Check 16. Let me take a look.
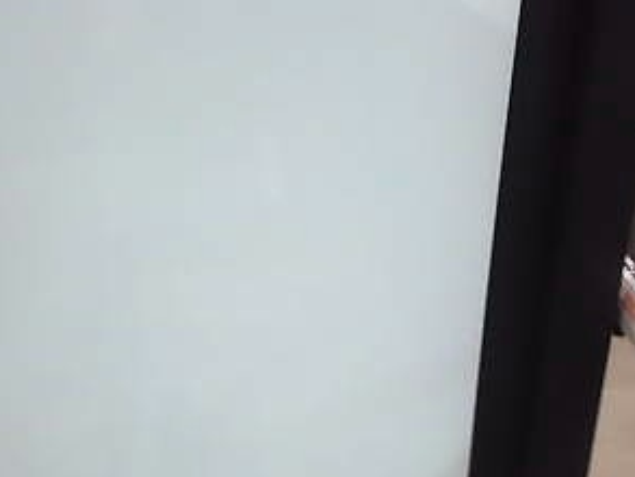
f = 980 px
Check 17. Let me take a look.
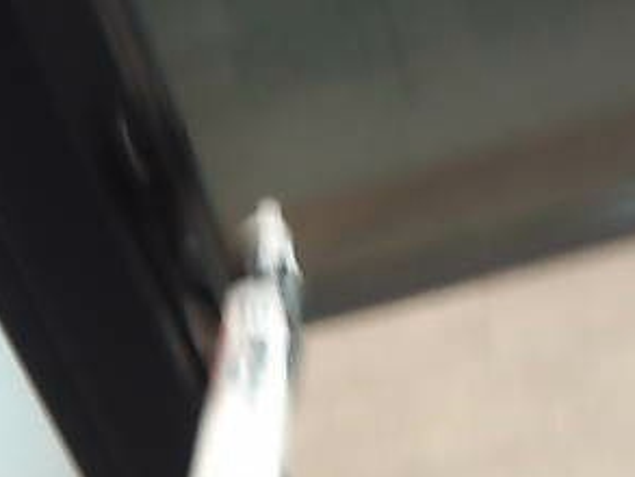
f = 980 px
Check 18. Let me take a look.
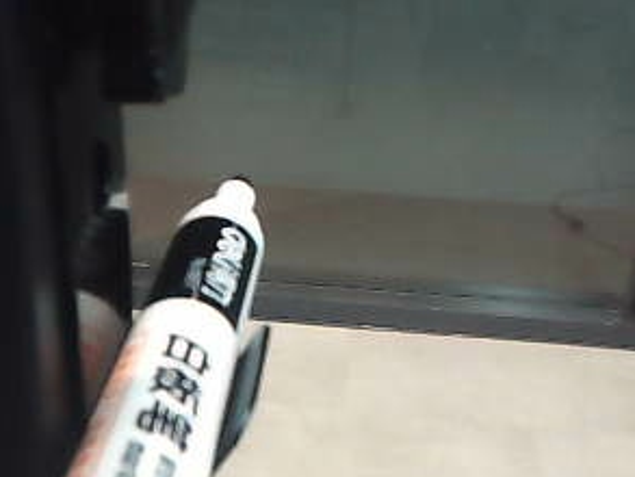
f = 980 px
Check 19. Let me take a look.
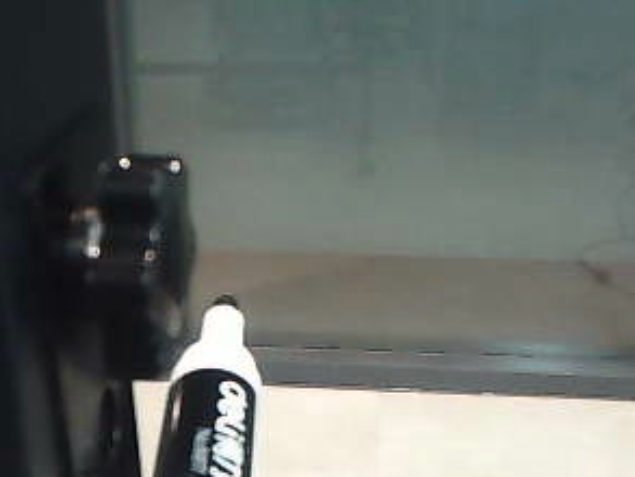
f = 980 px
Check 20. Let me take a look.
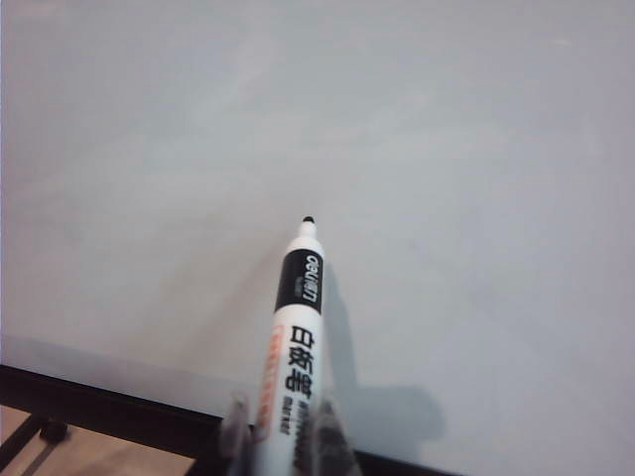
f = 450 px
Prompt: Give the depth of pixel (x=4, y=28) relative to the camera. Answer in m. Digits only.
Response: 0.406

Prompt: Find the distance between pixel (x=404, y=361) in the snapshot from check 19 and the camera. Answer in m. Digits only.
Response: 1.983

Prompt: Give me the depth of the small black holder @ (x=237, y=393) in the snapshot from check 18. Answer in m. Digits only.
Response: 0.127

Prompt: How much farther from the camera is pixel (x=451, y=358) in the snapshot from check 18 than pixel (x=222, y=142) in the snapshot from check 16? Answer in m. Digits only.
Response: 1.648

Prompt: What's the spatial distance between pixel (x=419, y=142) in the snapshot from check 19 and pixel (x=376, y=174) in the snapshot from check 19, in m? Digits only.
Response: 0.098

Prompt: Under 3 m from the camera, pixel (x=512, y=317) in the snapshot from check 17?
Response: yes

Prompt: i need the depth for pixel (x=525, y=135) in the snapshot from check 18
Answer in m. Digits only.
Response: 1.893

